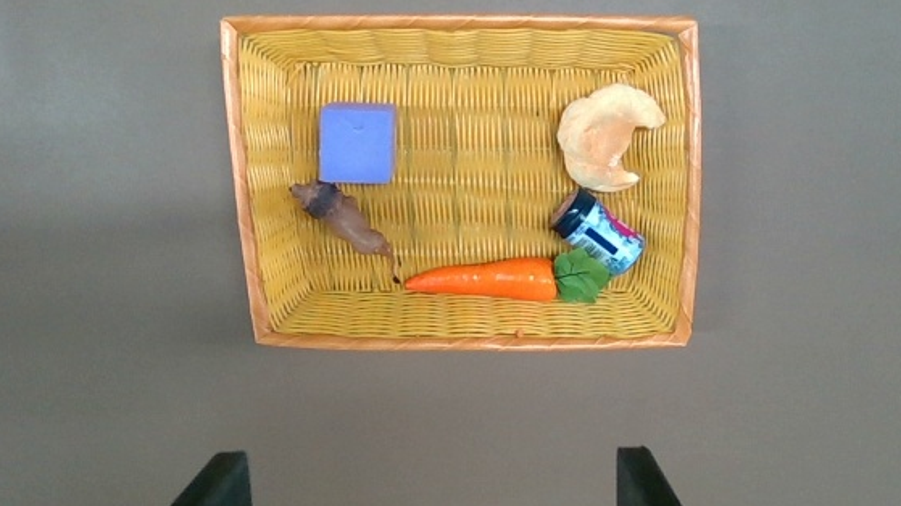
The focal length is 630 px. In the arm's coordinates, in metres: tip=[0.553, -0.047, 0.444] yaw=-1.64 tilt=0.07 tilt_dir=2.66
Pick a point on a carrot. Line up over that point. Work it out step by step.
Carrot: at (482, 277)
Going straight down, the gripper lands at: (473, 214)
Offset right in the picture ~ 0.008 m
Offset up in the picture ~ -0.057 m
Picture right, in the arm's axes = (cos(yaw), sin(yaw)) = (cos(-1.64), sin(-1.64)) = (-0.069, -0.998)
Picture up, in the arm's axes = (-sin(yaw), cos(yaw)) = (0.998, -0.069)
Move = offset right * picture right + offset up * picture up = 0.008 * (-0.069, -0.998) + (-0.057) * (0.998, -0.069) = (-0.057, -0.004) m
Target = tip + move = (0.553, -0.047) + (-0.057, -0.004) = (0.496, -0.051) m
Distance to move = sqrt((-0.057)**2 + (-0.004)**2) = 0.057 m
Lined up before the move (within 0.02 m)? 0.057 >= 0.02, so no
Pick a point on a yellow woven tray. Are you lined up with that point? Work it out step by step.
Yellow woven tray: at (257, 326)
Going straight down, the gripper lands at: (473, 214)
Offset right in the picture ~ -0.189 m
Offset up in the picture ~ -0.087 m
Picture right, in the arm's axes = (cos(yaw), sin(yaw)) = (cos(-1.64), sin(-1.64)) = (-0.069, -0.998)
Picture up, in the arm's axes = (-sin(yaw), cos(yaw)) = (0.998, -0.069)
Move = offset right * picture right + offset up * picture up = -0.189 * (-0.069, -0.998) + (-0.087) * (0.998, -0.069) = (-0.074, 0.195) m
Target = tip + move = (0.553, -0.047) + (-0.074, 0.195) = (0.479, 0.148) m
Distance to move = sqrt((-0.074)**2 + 0.195**2) = 0.209 m
Lined up (within 0.02 m)? 0.209 >= 0.02, so no
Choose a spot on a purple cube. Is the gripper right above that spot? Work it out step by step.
Purple cube: at (357, 145)
Going straight down, the gripper lands at: (473, 214)
Offset right in the picture ~ -0.096 m
Offset up in the picture ~ 0.068 m
Picture right, in the arm's axes = (cos(yaw), sin(yaw)) = (cos(-1.64), sin(-1.64)) = (-0.069, -0.998)
Picture up, in the arm's axes = (-sin(yaw), cos(yaw)) = (0.998, -0.069)
Move = offset right * picture right + offset up * picture up = -0.096 * (-0.069, -0.998) + 0.068 * (0.998, -0.069) = (0.074, 0.091) m
Target = tip + move = (0.553, -0.047) + (0.074, 0.091) = (0.627, 0.044) m
Distance to move = sqrt(0.074**2 + 0.091**2) = 0.117 m
Lined up (within 0.02 m)? 0.117 >= 0.02, so no
